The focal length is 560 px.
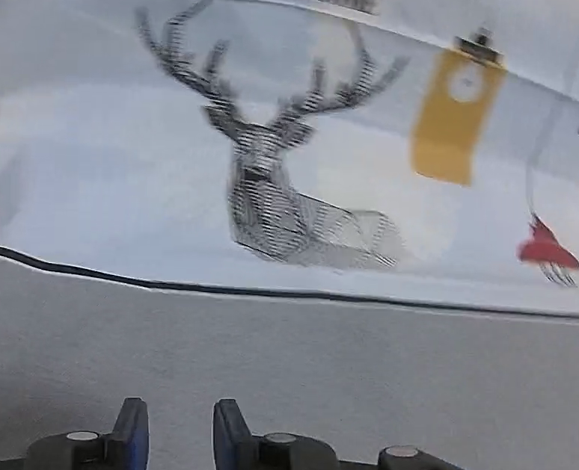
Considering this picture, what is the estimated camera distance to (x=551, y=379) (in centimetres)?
35.6

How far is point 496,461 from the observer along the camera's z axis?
0.298 m

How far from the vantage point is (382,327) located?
33.3 cm

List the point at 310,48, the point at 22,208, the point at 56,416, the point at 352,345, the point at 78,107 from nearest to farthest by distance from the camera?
the point at 56,416, the point at 22,208, the point at 352,345, the point at 78,107, the point at 310,48

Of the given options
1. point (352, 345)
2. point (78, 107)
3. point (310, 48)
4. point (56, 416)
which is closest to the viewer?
point (56, 416)

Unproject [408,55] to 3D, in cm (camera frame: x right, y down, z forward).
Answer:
(9.4, -13.5, 40.1)

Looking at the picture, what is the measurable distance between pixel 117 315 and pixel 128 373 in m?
0.034

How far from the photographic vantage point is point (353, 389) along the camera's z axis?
29.8cm

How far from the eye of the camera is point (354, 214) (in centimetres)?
39.2

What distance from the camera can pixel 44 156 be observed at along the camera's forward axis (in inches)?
12.61

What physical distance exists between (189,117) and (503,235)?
26.5 centimetres

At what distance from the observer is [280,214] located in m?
0.369

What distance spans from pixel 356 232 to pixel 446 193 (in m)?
0.104

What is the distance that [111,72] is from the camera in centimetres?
35.7

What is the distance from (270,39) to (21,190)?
0.651ft

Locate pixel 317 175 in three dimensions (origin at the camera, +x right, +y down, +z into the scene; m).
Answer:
(0.021, -0.042, 0.401)

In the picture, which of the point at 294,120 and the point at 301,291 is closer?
the point at 301,291

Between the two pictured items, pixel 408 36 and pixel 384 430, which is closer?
pixel 384 430

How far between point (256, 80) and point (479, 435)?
0.281 meters

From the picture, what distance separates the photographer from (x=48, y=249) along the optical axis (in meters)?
0.279

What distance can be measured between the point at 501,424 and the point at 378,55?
26.8 cm

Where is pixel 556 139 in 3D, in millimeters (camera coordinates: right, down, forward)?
(248, -89, 464)

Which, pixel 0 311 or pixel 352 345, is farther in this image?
pixel 352 345
